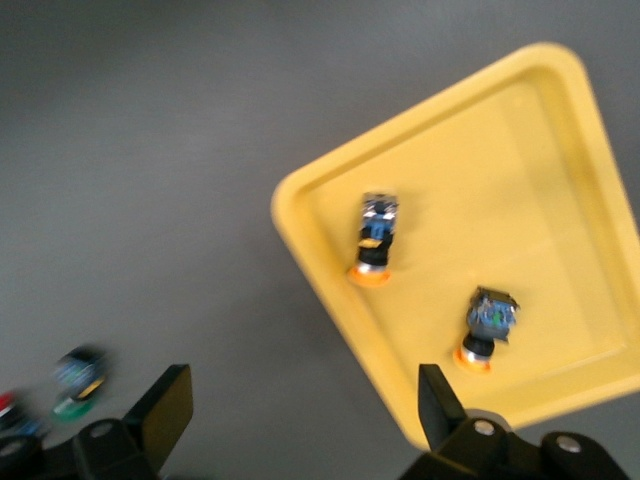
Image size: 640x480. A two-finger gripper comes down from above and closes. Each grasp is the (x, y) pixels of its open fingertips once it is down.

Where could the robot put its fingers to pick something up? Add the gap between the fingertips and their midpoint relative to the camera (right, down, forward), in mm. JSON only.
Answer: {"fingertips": [[445, 314], [517, 335]], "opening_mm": 76, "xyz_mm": [158, 83, 384]}

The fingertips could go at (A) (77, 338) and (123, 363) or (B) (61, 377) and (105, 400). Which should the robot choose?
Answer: B

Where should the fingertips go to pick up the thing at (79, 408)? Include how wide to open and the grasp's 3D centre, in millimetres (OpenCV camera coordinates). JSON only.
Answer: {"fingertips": [[53, 381], [114, 394]], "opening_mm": 78, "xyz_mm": [-290, 178, 466]}

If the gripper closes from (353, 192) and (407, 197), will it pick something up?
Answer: Yes

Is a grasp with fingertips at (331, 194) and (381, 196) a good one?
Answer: No

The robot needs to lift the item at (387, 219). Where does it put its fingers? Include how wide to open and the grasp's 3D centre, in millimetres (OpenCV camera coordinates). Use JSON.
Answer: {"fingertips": [[348, 233], [401, 236]], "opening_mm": 50, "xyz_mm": [49, -6, 362]}

